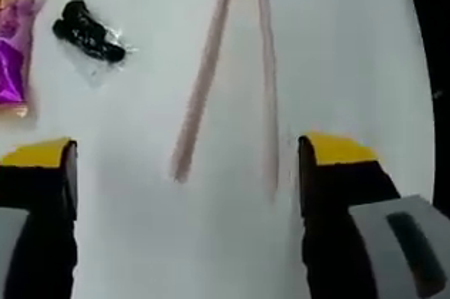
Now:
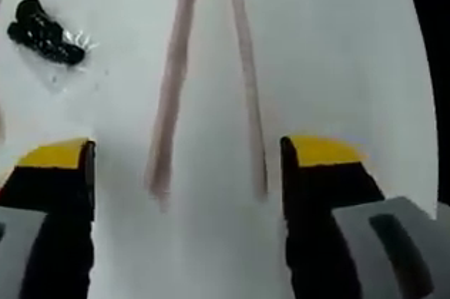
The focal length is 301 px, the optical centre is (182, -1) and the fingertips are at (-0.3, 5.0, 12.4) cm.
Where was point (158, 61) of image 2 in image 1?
[192, 66]
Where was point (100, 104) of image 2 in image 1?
[135, 99]
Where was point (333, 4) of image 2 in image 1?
[348, 28]
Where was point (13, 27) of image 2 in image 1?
[58, 24]
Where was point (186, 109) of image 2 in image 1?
[213, 109]
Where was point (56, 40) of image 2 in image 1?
[99, 39]
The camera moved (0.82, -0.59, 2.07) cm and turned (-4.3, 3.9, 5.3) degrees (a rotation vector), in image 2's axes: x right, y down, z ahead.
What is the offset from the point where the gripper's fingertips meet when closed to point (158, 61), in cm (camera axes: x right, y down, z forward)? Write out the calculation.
In image 1: (192, 66)
Lens distortion: small
Without the rotation = (192, 66) rotated by (4.3, -3.9, -5.3) degrees = (177, 42)
Parallax in x = 177 - 158 = 19 px
Pixels from centre = 177 - 182 = -5 px
Depth = (focal length * move right - pixels from centre * move ahead) / parallax = (301 * 0.82 - (-5) * 2.07) / 19 = (246.82 - (-10.35)) / 19 = 257.17 / 19 = 13.5 cm
Right of the camera = (x - centre x) * depth / focal length = (158 - 182) * 13.5 / 301 = -1.1 cm
Down from the camera = (y - centre y) * depth / focal length = (61 - (-1)) * 13.5 / 301 = 2.8 cm
Offset = (right, down, depth) - fingertips = (-1.1, 2.8, 13.5) - (-0.3, 5.0, 12.4) = (-0.8, -2.2, 1.1) cm
If I closed now, would that point be between the fingertips? no
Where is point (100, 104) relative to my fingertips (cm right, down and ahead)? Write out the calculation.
In image 1: (135, 99)
Lens distortion: noticeable, but triangulation still works here
Without the rotation = (135, 99) rotated by (4.3, -3.9, -5.3) degrees = (123, 80)
Parallax in y = 80 - 104 = -24 px
Pixels from centre = 80 - (-1) = 81 px
Depth = (focal length * move down - pixels from centre * move ahead) / parallax = (301 * (-0.59) - 81 * 2.07) / (-24) = (-177.59 - 167.67) / (-24) = -345.26 / (-24) = 14.4 cm
Right of the camera ≈ -4.2 cm
Down from the camera ≈ 5.4 cm
Offset = (right, down, depth) - fingertips = (-4.2, 5.4, 14.4) - (-0.3, 5.0, 12.4) = (-3.9, 0.4, 2.0) cm
If I closed now, would that point be between the fingertips? no
